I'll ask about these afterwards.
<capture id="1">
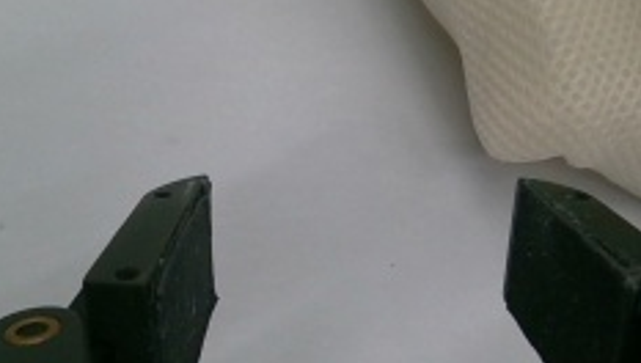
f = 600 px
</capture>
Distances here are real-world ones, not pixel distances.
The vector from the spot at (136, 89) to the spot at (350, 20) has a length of 3 inches.
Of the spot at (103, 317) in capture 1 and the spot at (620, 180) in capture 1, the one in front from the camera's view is the spot at (103, 317) in capture 1.
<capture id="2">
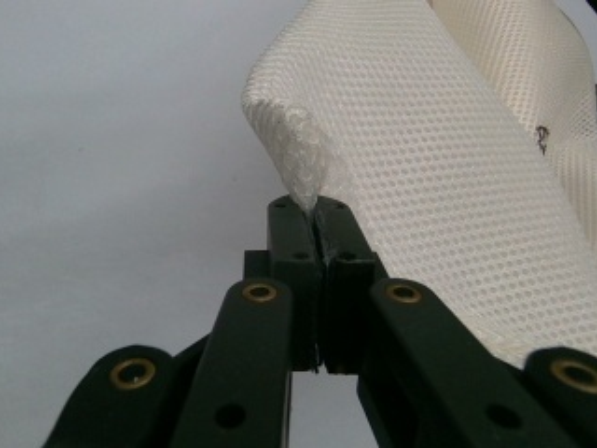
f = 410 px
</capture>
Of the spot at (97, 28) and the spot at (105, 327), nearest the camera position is the spot at (105, 327).
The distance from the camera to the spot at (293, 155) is 5 inches.
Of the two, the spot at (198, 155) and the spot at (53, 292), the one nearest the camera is the spot at (53, 292).
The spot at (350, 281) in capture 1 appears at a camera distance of 7 inches.
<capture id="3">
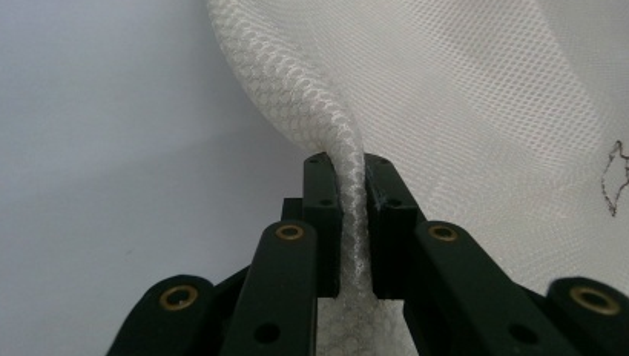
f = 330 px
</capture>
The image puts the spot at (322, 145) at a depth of 4 inches.
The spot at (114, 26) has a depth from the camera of 7 inches.
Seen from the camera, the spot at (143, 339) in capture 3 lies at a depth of 2 inches.
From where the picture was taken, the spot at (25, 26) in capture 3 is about 6 inches away.
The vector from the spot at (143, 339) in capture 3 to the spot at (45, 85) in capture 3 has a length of 6 inches.
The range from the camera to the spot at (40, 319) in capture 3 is 5 inches.
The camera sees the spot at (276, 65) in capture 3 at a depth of 4 inches.
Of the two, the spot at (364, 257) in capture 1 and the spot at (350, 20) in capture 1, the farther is the spot at (350, 20) in capture 1.
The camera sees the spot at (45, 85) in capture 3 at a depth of 6 inches.
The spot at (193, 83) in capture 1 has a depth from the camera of 8 inches.
